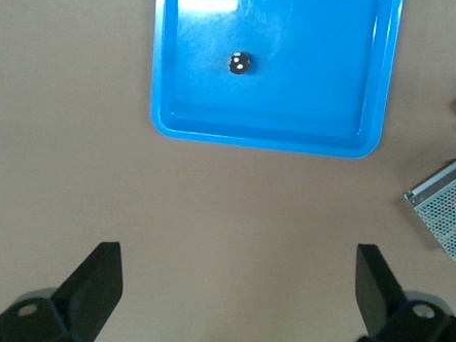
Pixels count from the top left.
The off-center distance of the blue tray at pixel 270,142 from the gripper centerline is 1.9 cm right.
